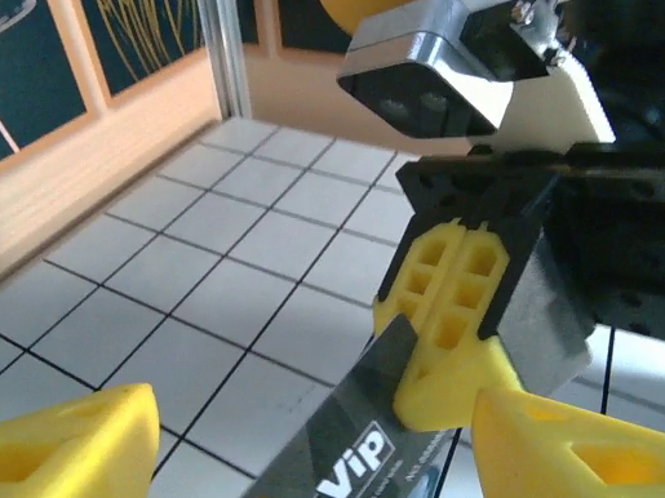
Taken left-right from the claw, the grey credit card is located 0.011 meters to the right.
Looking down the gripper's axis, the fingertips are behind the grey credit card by 0.032 meters.
